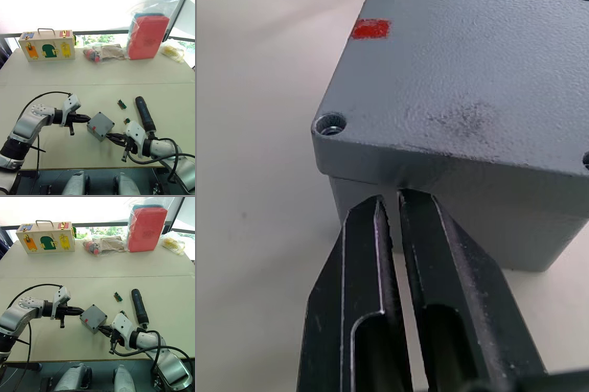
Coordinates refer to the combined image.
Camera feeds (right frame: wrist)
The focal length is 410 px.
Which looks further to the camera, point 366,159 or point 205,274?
point 205,274

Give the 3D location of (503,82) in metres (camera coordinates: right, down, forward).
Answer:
(0.028, -0.029, 0.106)

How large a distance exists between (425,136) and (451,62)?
28 mm

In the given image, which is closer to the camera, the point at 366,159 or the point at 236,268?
the point at 366,159

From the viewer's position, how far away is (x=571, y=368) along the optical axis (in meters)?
0.120

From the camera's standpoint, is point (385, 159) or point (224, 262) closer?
point (385, 159)

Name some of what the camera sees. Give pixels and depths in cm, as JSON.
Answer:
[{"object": "small square grey plastic box", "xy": [487, 89], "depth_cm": 10.4}]

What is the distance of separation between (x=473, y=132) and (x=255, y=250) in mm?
81

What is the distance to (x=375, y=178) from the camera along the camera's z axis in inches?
4.10

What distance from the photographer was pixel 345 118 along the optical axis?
0.099 meters

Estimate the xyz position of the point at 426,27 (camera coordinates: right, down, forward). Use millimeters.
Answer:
(10, -50, 120)

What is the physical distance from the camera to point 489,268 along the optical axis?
0.256 feet

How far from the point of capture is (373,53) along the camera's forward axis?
0.373 feet

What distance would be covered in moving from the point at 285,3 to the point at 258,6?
1.4 cm

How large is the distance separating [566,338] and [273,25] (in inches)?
7.33

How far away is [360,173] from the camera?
0.104 meters

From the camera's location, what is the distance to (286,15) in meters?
0.206

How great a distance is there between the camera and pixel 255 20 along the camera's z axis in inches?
7.95
